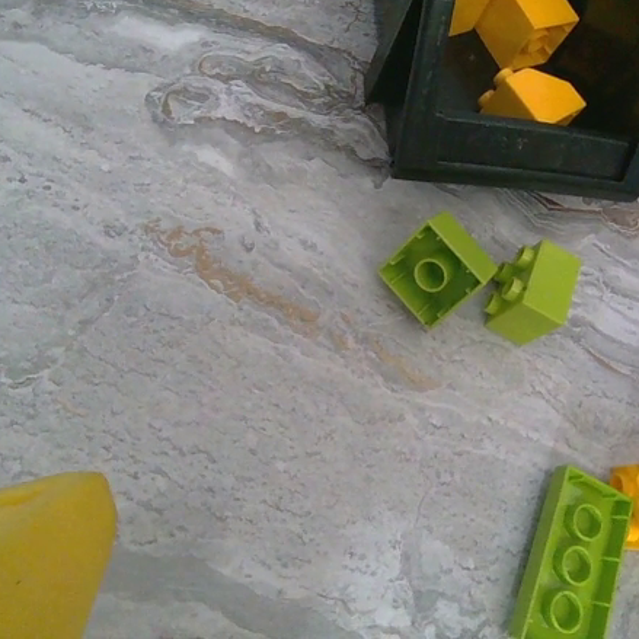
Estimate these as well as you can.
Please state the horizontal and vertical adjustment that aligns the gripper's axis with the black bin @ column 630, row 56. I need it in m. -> The alignment correction needed for the black bin @ column 630, row 56 in the tool frame is 0.104 m to the right and 0.057 m up.
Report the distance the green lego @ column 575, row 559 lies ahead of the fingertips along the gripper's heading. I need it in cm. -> Something like 7.9 cm.
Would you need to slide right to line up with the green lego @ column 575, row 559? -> yes
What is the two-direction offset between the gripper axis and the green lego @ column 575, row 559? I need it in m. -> Shift 0.067 m to the right and 0.109 m down.
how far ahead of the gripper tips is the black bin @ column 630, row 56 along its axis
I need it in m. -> About 0.207 m along the axis.
